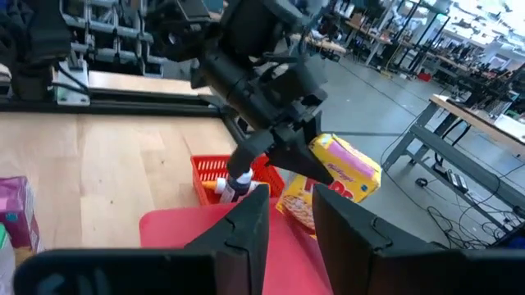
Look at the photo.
If this photo were rotated 180 degrees, which side would the purple box at pixel 17,196 be on, left or right? -> right
If this photo were rotated a quarter turn anticlockwise, which part would the purple box at pixel 17,196 end up in, top or bottom? -> bottom
